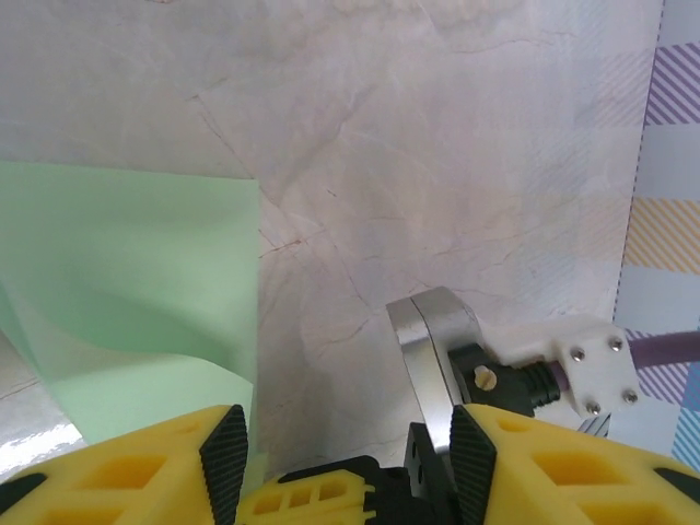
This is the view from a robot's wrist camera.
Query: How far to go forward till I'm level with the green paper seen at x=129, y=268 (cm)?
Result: 3.6 cm
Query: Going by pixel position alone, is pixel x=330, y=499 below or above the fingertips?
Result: Below
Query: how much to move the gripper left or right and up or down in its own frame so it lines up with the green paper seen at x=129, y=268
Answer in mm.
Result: Left 59 mm; up 20 mm
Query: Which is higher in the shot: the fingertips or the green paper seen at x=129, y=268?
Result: The green paper seen at x=129, y=268
